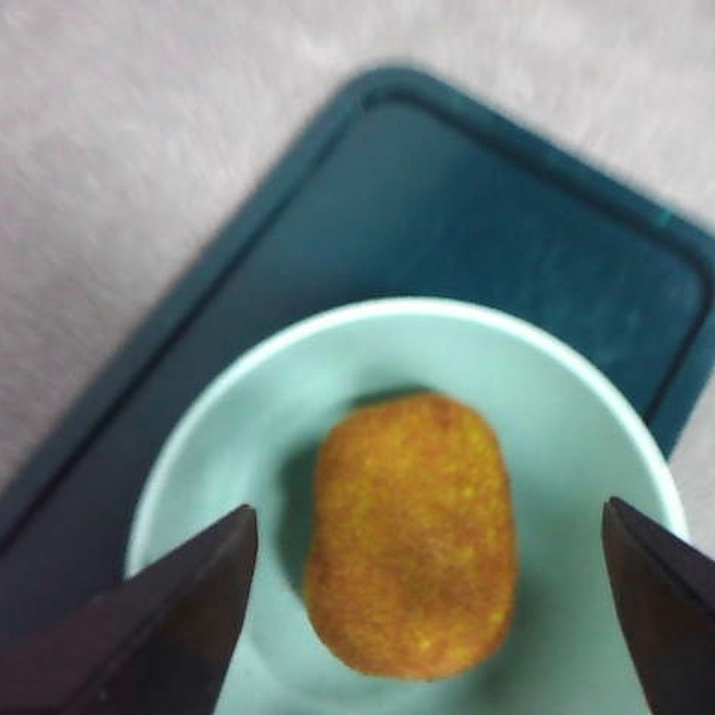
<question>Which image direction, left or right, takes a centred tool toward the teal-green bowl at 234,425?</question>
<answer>Left</answer>
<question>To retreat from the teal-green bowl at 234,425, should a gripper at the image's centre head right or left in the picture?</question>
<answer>Right</answer>
